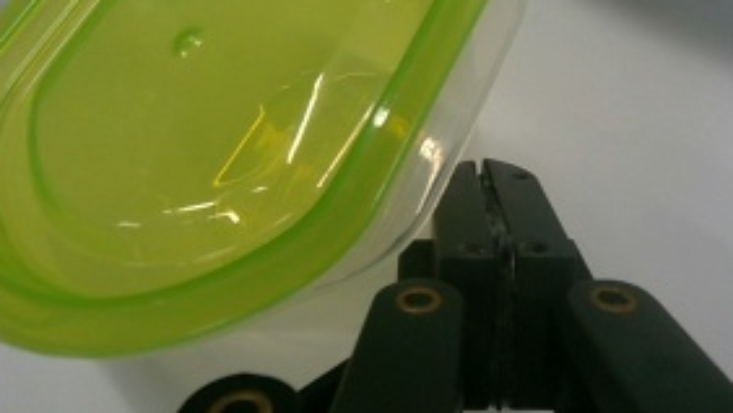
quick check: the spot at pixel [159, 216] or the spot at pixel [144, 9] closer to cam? The closer one is the spot at pixel [159, 216].
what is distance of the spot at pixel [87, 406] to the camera Depth: 6.0 inches.
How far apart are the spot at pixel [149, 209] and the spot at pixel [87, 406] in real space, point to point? Somewhere around 2.0 inches.
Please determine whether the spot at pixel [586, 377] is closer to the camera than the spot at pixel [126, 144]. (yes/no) Yes.
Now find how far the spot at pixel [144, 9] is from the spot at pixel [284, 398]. I get 6.9 inches.
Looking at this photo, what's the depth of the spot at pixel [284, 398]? It's 2.4 inches away.
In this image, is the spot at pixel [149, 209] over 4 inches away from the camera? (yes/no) Yes.
